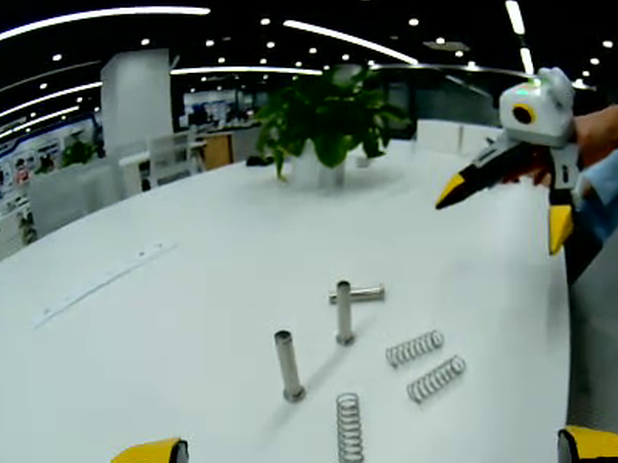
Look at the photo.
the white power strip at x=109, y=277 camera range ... 449 millimeters.
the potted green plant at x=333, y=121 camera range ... 711 millimeters.
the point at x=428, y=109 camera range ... 5421 millimeters.
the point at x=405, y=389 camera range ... 219 millimeters.
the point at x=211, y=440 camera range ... 189 millimeters.
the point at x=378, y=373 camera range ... 238 millimeters.
